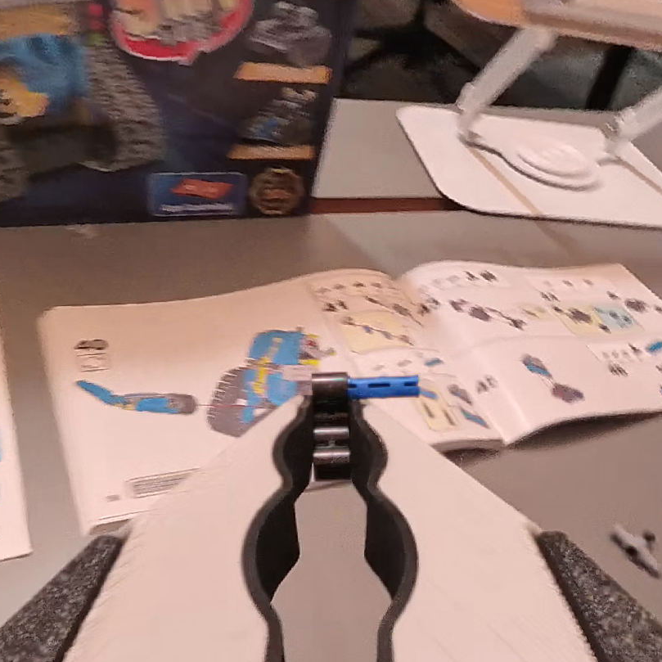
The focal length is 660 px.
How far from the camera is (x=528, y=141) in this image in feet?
1.91

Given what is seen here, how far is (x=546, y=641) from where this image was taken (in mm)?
72

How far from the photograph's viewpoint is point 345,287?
1.178ft

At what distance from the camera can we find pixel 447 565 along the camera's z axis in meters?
0.08

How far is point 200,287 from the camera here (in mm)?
359

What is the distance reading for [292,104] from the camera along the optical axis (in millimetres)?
384

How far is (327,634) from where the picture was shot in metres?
0.21

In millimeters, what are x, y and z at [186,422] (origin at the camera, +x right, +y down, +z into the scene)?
(-61, 42, 279)

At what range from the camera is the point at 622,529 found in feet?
0.88

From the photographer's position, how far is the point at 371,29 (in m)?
2.61
